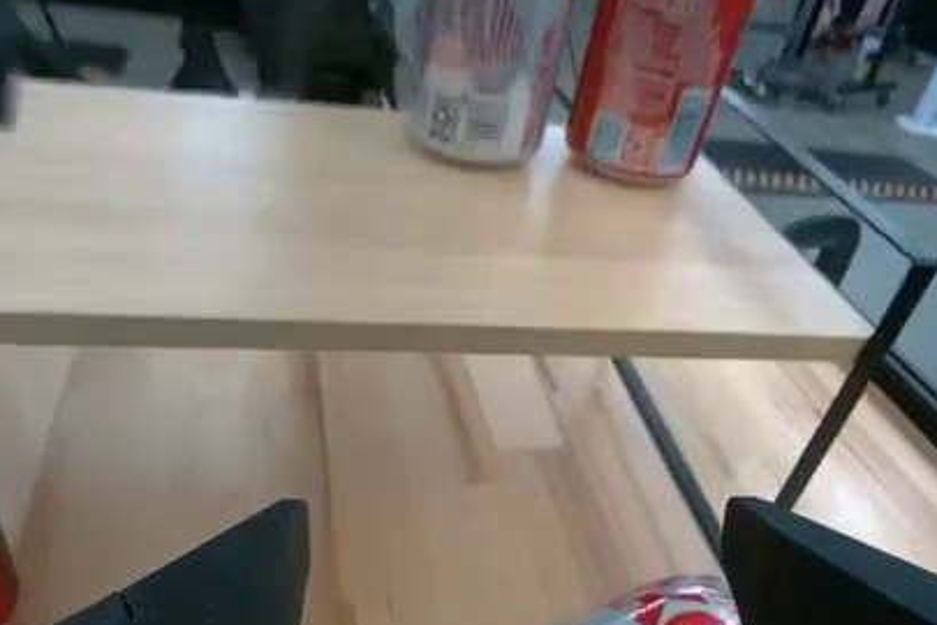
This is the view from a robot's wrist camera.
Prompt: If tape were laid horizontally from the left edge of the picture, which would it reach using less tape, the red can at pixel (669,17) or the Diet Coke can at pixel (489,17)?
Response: the Diet Coke can

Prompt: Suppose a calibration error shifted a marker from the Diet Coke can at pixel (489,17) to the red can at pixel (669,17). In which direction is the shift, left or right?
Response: right

